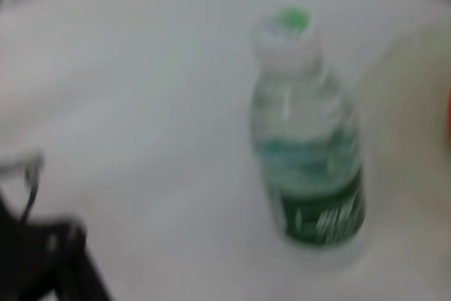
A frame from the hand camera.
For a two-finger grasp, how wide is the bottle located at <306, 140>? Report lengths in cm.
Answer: 5.6
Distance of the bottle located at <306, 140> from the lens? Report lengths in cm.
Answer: 26.2
